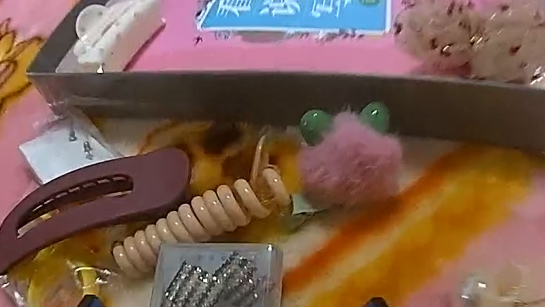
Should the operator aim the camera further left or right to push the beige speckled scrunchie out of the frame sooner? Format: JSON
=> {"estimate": "left"}
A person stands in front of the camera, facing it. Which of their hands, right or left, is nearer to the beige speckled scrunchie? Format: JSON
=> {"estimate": "left"}
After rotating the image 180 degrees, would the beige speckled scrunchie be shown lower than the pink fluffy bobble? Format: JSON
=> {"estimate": "yes"}
